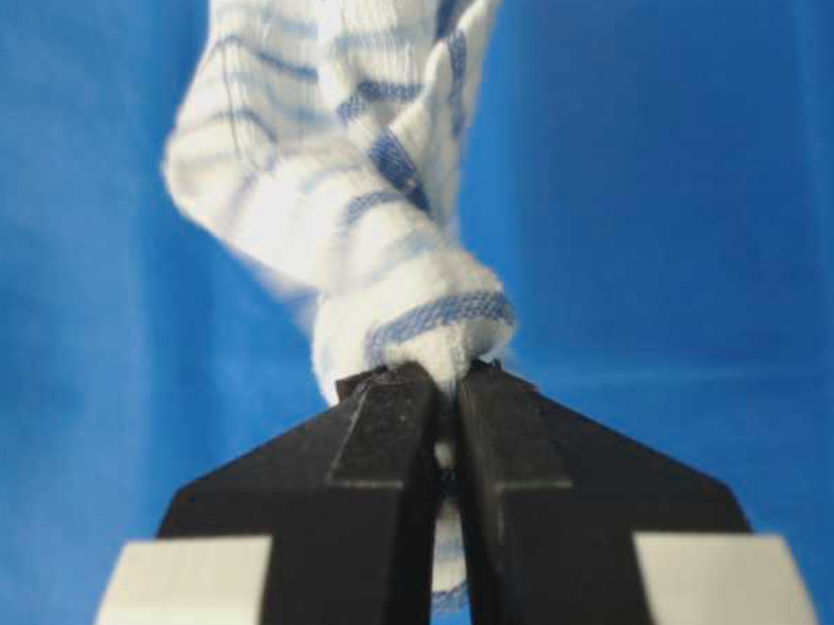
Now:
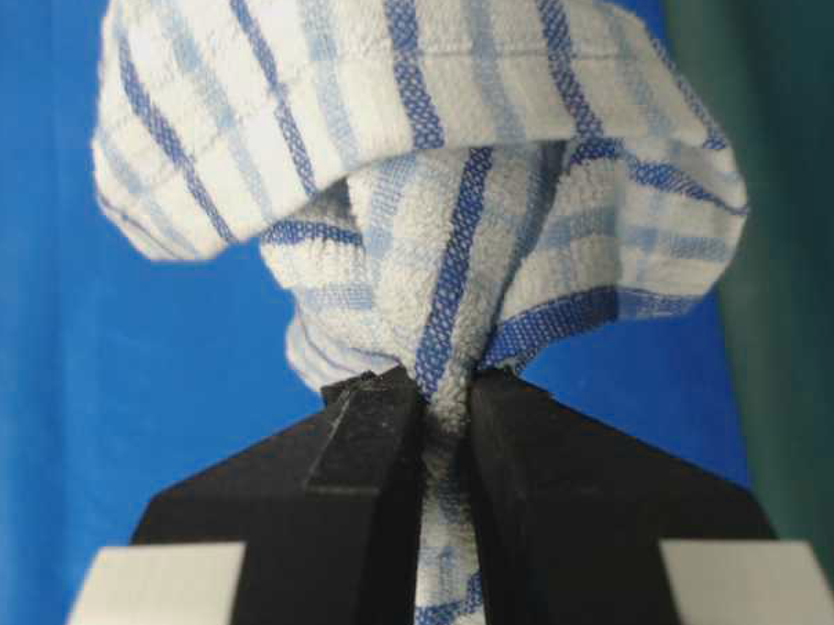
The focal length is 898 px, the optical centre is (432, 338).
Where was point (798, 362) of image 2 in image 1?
out of view
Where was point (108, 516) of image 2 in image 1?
[278, 316]
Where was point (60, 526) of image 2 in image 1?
[220, 324]
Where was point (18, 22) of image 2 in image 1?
out of view
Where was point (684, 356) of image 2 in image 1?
out of view
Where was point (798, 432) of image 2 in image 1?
out of view
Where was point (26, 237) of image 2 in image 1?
out of view
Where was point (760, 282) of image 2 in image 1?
out of view
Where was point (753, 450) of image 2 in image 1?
out of view
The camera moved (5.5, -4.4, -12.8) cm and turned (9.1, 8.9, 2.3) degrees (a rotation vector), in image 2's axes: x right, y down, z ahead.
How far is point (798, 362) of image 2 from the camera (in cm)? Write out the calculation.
Same point in image 1: out of view, so can't triangulate
Depth by eye ≈ 58.3 cm
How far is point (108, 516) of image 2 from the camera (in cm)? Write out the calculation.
Same point in image 1: (278, 316)
Lens distortion: small
With the camera's turn undone = (278, 316) rotated by (-9.1, -8.9, -2.3) degrees = (129, 471)
Parallax in y = 471 − 516 = -45 px
Pixels from centre = 471 − 338 = 133 px
Depth = (focal length × move down − pixels from centre × move ahead) / parallax = (898 × (-4.4) − 133 × (-12.8)) / (-45) = (-3951.2 − (-1702.4)) / (-45) = -2248.8 / (-45) = 50.0 cm
